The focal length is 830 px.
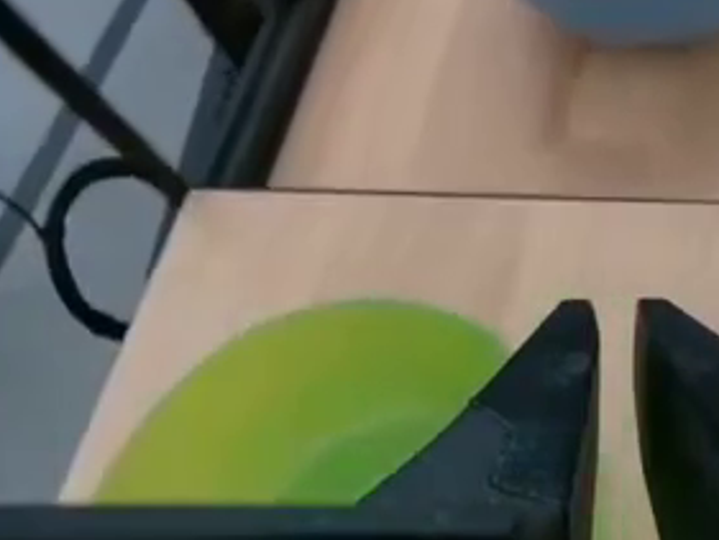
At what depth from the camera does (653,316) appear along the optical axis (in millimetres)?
94

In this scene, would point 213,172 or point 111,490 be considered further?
point 213,172

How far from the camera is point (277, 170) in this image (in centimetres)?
35.3

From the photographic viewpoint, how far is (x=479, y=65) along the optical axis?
1.123ft

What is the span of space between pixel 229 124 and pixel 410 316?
0.581ft

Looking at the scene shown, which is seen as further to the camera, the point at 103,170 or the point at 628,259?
the point at 103,170

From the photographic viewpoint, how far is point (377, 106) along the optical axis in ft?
1.154

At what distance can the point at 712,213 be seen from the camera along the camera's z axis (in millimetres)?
220

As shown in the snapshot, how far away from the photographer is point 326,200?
0.905 ft

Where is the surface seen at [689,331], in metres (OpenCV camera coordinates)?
(0.037, 0.007, 0.088)

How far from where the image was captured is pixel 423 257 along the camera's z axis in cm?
25.2

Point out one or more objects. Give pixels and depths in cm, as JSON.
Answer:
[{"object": "shelf", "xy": [413, 236], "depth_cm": 25.7}]

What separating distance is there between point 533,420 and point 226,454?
0.164 meters

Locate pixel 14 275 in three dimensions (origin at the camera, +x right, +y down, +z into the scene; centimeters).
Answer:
(-60.4, 0.3, 165.9)

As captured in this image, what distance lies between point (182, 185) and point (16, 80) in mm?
1792

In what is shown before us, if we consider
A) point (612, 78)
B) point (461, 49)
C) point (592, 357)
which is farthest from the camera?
point (461, 49)

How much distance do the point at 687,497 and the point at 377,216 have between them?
0.635 ft

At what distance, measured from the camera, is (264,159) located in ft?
1.161
